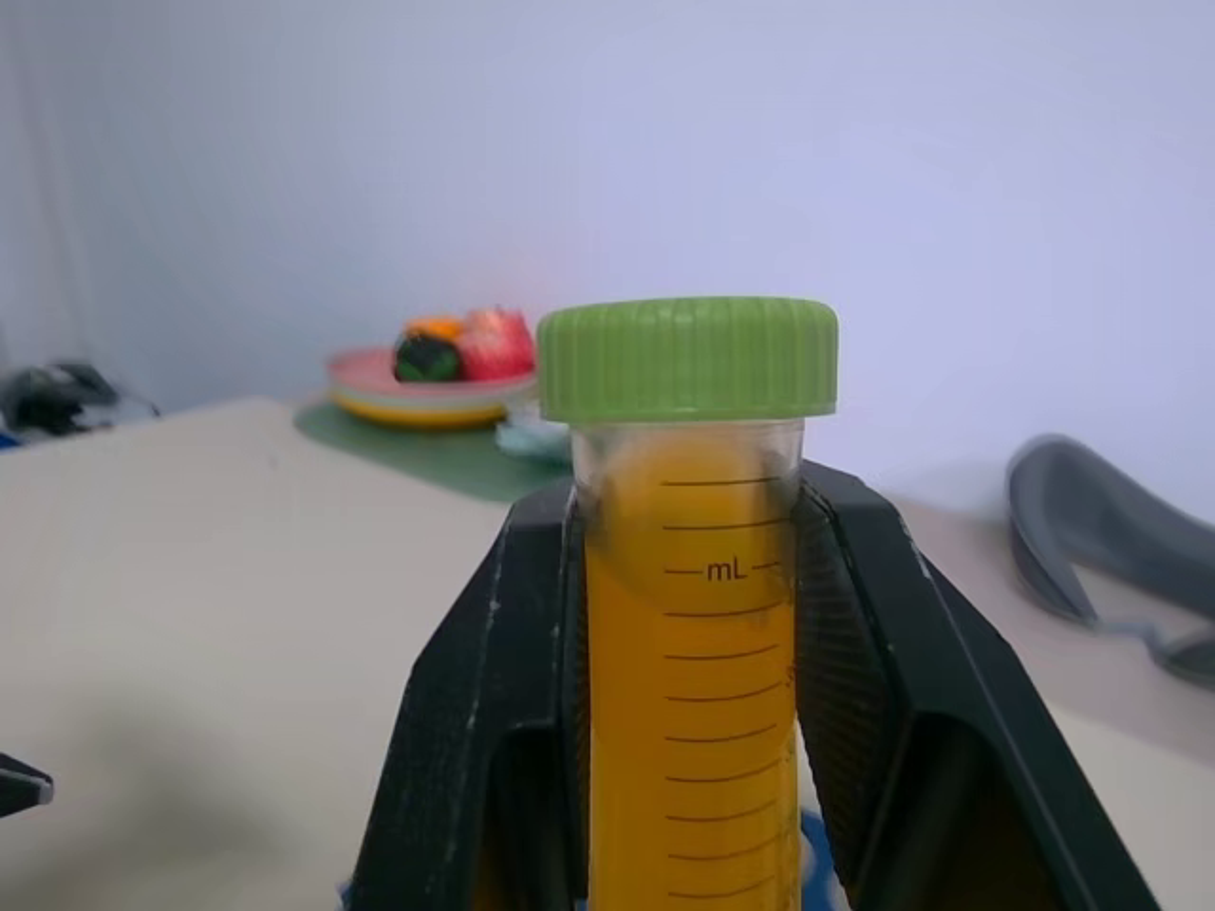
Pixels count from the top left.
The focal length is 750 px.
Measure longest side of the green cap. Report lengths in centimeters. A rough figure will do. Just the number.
3
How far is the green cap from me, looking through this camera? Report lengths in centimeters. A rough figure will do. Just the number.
8
